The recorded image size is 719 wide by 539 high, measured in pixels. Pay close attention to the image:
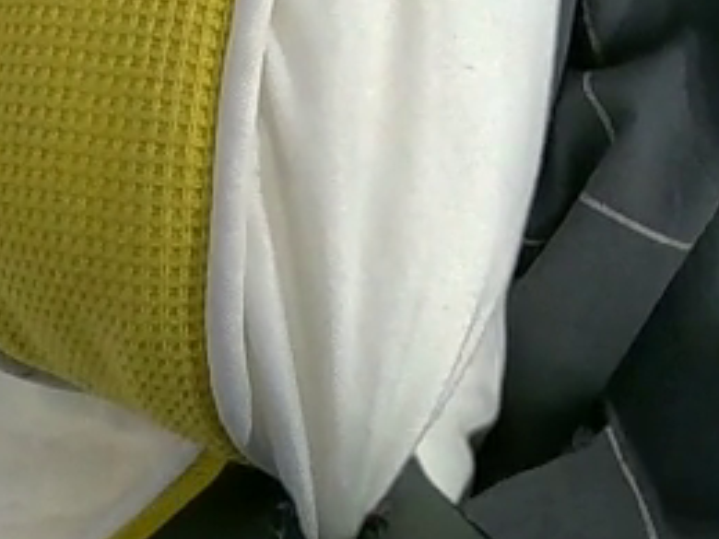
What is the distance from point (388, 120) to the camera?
111 millimetres

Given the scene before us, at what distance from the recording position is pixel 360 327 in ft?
0.35

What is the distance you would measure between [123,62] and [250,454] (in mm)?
40

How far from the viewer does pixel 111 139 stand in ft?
0.34

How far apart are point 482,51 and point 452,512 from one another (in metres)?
0.05

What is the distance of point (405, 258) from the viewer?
110 millimetres

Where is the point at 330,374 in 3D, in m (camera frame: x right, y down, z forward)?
(-0.003, 0.010, 0.105)

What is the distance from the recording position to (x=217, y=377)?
0.10 m

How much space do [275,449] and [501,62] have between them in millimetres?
50

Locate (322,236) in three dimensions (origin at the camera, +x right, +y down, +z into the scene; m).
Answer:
(-0.004, -0.003, 0.106)

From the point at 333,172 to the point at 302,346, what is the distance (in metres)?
0.02

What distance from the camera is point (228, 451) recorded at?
108 millimetres

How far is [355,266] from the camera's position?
0.11 meters

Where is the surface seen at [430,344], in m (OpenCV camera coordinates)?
(0.007, 0.008, 0.110)

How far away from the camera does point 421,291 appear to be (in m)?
0.11

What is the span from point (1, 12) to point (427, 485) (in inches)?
2.48

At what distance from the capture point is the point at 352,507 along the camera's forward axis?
0.10m
